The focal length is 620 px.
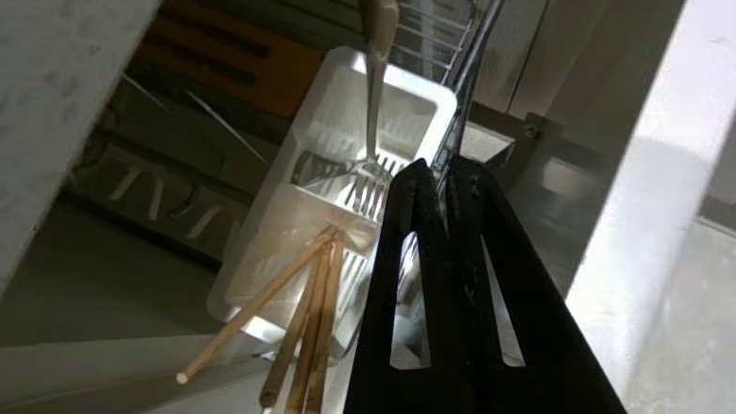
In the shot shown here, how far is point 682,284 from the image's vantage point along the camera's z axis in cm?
84.4

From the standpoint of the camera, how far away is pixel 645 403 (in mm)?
845

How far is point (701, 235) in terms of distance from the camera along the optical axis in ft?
2.796

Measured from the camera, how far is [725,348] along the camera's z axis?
0.825 meters

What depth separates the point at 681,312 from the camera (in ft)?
2.763

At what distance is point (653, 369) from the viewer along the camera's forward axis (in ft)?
2.768
